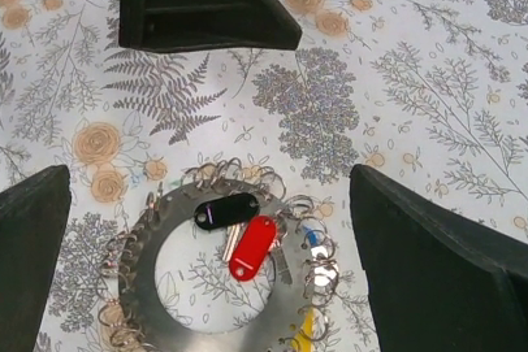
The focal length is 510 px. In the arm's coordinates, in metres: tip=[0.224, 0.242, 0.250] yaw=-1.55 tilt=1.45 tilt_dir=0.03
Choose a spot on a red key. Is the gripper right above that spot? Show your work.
Red key: at (259, 235)
Where the gripper would land: (233, 327)
Gap right in the picture ~ 0.020 m
Gap up in the picture ~ 0.059 m
Picture right, in the arm's axes = (cos(yaw), sin(yaw)) = (cos(-1.55), sin(-1.55)) = (0.021, -1.000)
Picture up, in the arm's axes = (-sin(yaw), cos(yaw)) = (1.000, 0.021)
Move = gap right * picture right + gap up * picture up = 0.020 * (0.021, -1.000) + 0.059 * (1.000, 0.021) = (0.059, -0.019) m
Goal = tip + move = (0.224, 0.242) + (0.059, -0.019) = (0.283, 0.223) m
Distance to move = sqrt(0.059**2 + (-0.019)**2) = 0.062 m
Lined up (within 0.02 m)? 0.062 >= 0.02, so no
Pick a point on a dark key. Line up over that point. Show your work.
Dark key: at (225, 212)
Where the gripper would land: (233, 327)
Gap right in the picture ~ -0.003 m
Gap up in the picture ~ 0.078 m
Picture right, in the arm's axes = (cos(yaw), sin(yaw)) = (cos(-1.55), sin(-1.55)) = (0.021, -1.000)
Picture up, in the arm's axes = (-sin(yaw), cos(yaw)) = (1.000, 0.021)
Move = gap right * picture right + gap up * picture up = -0.003 * (0.021, -1.000) + 0.078 * (1.000, 0.021) = (0.078, 0.005) m
Goal = tip + move = (0.224, 0.242) + (0.078, 0.005) = (0.302, 0.247) m
Distance to move = sqrt(0.078**2 + 0.005**2) = 0.078 m
Already lined up (within 0.02 m)? 0.078 >= 0.02, so no
